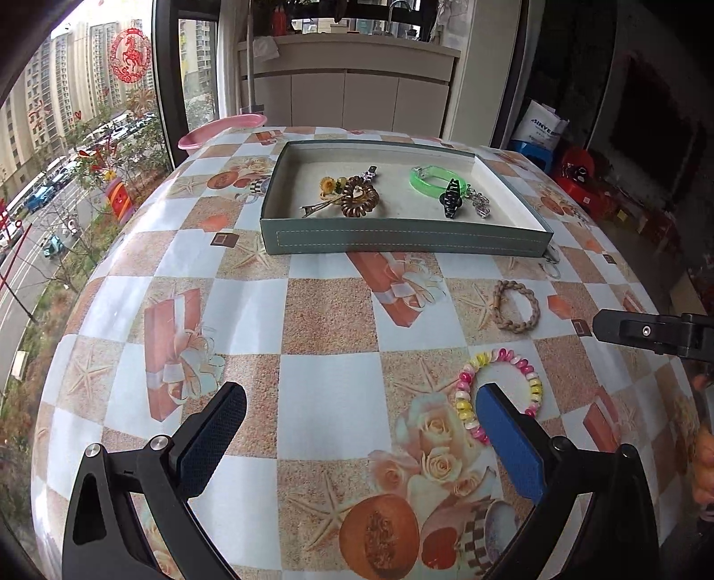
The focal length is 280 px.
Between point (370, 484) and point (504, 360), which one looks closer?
point (370, 484)

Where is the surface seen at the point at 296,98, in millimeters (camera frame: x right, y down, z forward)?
(-345, -1129, 1164)

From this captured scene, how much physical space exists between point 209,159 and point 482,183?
1.393ft

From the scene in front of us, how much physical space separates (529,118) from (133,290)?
74.93 inches

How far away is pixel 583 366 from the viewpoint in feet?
0.574

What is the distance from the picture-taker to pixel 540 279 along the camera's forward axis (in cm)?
23.8

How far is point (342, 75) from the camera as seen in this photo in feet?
3.518

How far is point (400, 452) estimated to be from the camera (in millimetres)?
136

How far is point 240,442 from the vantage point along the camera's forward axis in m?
0.130

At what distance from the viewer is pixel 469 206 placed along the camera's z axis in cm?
30.1

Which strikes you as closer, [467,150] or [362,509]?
[362,509]

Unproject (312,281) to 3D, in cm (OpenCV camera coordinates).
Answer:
(-3.7, -1.9, 21.0)

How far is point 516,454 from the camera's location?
6.9 centimetres

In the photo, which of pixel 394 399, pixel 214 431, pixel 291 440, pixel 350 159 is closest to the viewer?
pixel 214 431

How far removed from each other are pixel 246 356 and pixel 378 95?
1.563 metres

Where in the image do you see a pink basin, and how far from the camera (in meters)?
(219, 126), 0.949 meters

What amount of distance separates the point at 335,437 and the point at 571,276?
0.299 metres

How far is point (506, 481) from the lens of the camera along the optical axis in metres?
0.123
